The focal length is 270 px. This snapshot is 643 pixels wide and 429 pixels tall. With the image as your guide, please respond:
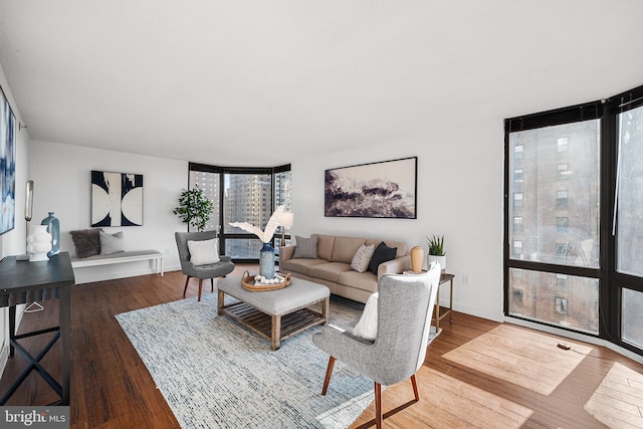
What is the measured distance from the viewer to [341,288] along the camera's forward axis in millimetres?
3705

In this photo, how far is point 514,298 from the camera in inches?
130

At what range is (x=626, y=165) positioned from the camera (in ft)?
8.52

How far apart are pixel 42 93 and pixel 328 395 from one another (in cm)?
378

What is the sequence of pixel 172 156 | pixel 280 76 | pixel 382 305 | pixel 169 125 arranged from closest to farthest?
pixel 382 305 → pixel 280 76 → pixel 169 125 → pixel 172 156

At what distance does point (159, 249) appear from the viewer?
5820 mm

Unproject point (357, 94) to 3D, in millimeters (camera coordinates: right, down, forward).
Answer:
(345, -1158, 2643)

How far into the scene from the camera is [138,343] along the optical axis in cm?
270

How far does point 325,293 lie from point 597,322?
2829 millimetres

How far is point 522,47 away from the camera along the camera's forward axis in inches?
72.6

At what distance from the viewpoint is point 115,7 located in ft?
4.95

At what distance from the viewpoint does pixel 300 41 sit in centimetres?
179

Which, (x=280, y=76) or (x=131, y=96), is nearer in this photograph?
(x=280, y=76)

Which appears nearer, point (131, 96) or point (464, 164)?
point (131, 96)

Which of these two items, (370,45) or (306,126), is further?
(306,126)

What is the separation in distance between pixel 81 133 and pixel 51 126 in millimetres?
349

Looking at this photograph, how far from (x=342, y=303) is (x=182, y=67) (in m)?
3.31

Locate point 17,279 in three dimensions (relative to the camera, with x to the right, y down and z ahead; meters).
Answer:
(-1.75, 0.38, 1.57)

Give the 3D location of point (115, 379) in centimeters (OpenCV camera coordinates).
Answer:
(-162, 129, 214)

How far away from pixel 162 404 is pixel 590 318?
4.03 m

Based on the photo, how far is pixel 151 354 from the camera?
8.21 feet

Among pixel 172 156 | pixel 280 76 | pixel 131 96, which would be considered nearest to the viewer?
pixel 280 76

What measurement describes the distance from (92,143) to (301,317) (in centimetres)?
461
